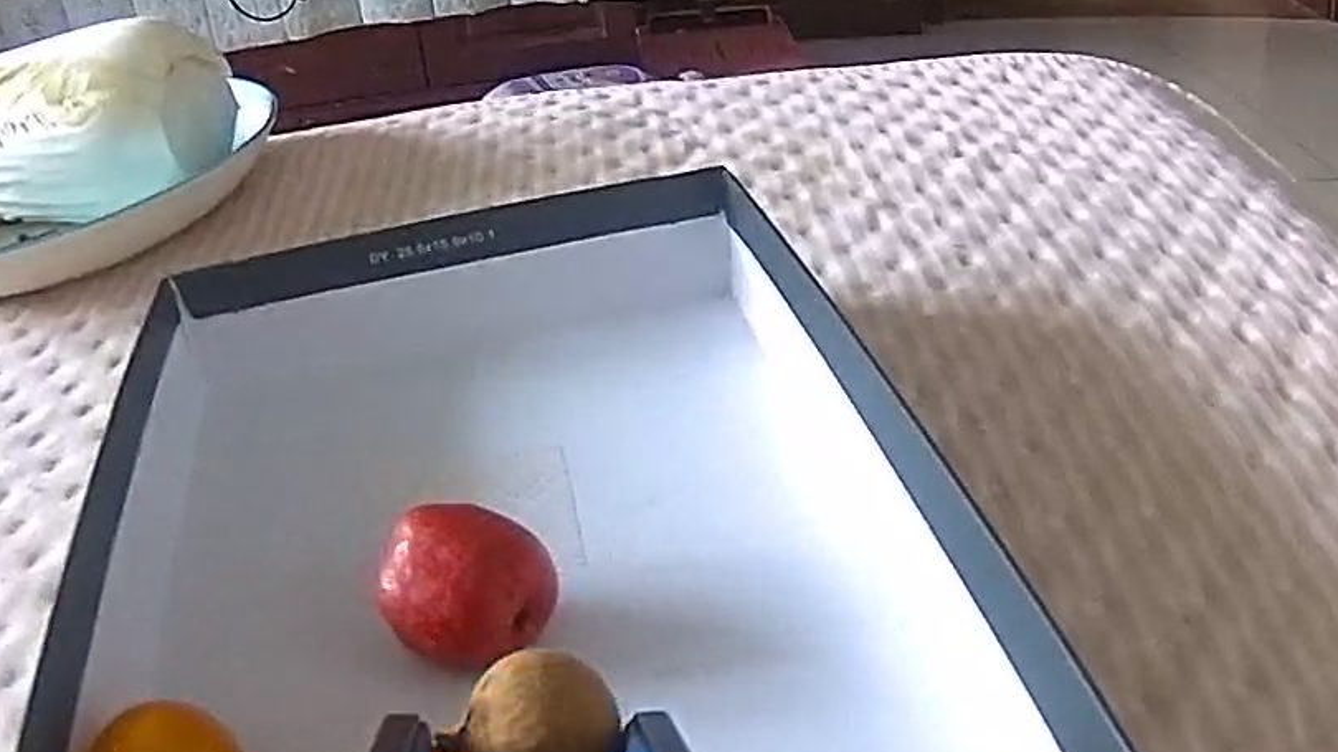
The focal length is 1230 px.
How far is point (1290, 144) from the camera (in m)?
1.609
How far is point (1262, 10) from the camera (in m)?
2.133
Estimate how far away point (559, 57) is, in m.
1.782
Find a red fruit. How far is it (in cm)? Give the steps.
Pixel: (464, 580)
Endpoints: (384, 555), (548, 619)
Span in pixels = sqrt((548 - 384)**2 + (619 - 555)**2) = 176 px
Physical span ~ 3.6 cm
Depth = focal length * physical span / span in pixels = 1230 * 3.6 / 176 = 25.2 cm
